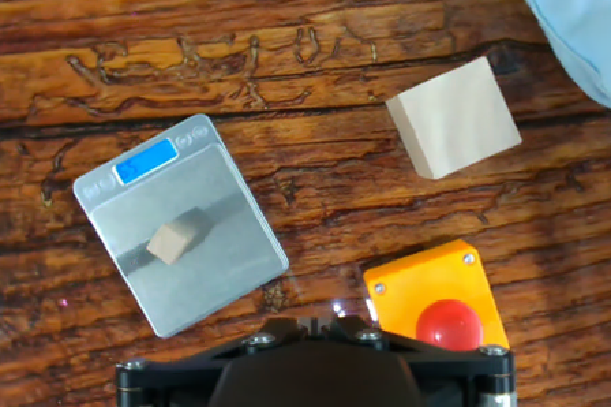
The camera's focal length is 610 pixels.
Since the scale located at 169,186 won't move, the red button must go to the left in the image to meet it.
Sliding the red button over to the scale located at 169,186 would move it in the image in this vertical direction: up.
